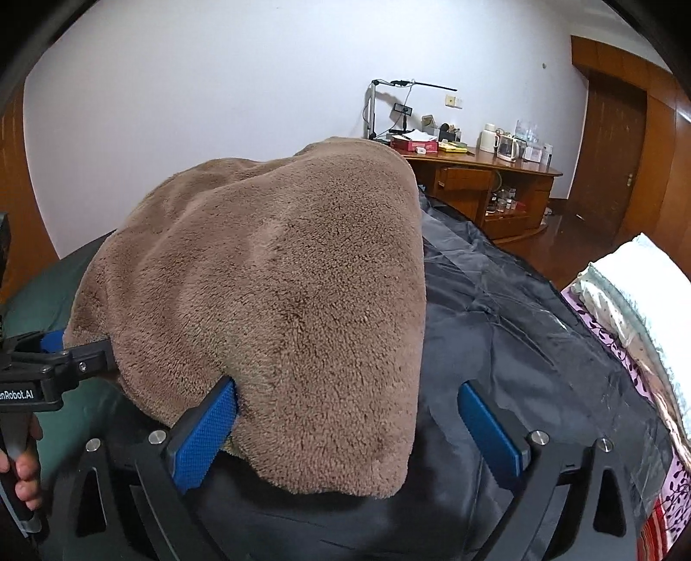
How far is pixel x=277, y=414 from where the picture was taken? Tell me briefly. -> Somewhere near 8.8 centimetres.
distance from camera to pixel x=303, y=135? Tell me briefly. -> Roughly 120.7 centimetres from the viewpoint.
Say the depth of pixel x=534, y=136. Tell me briefly. -> Pixel x=534, y=136 sits about 169.5 centimetres away.
how far away is pixel x=545, y=405 from the camera in this shot
Tell me briefly. -> Roughly 16.1 centimetres from the viewpoint.
Estimate the true distance between pixel x=213, y=298 and pixel x=534, y=136. Tell me briefly. -> Estimated: 290.1 centimetres.
What distance is pixel x=432, y=444 from the camera at? Tell me briefly. -> It's roughly 15.1 centimetres from the lens.
What's the z-distance of pixel x=483, y=137 from the camera? Tell me briefly. -> Close to 156.5 centimetres.
